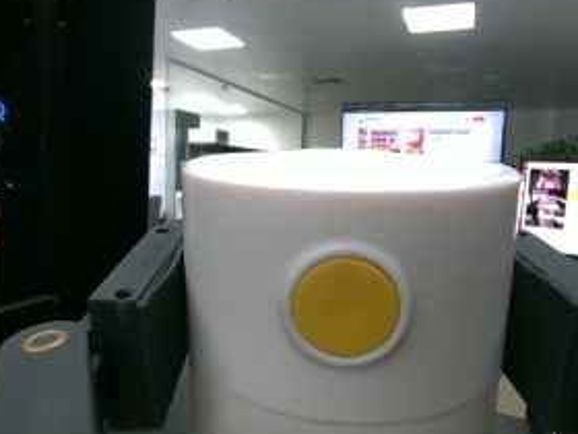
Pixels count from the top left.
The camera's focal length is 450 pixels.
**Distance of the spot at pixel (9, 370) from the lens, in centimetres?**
6 cm

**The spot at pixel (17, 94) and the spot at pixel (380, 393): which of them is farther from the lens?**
the spot at pixel (17, 94)

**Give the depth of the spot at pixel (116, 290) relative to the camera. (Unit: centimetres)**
7 cm

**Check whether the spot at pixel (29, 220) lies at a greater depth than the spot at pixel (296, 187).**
yes

